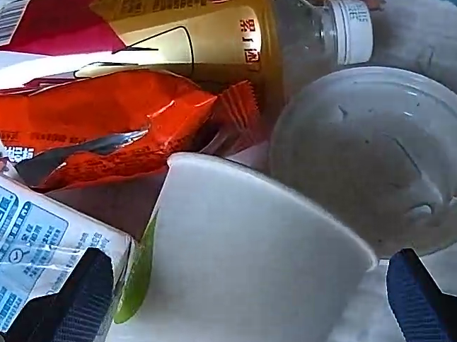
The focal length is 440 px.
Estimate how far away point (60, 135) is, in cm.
13.1
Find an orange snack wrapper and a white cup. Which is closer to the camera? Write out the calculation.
Orange snack wrapper: at (166, 113), depth ≈ 12.7 cm
White cup: at (240, 282), depth ≈ 10.5 cm
Comparison: 10.5 < 12.7
Answer: white cup
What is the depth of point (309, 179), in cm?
18.1
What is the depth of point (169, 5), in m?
0.168
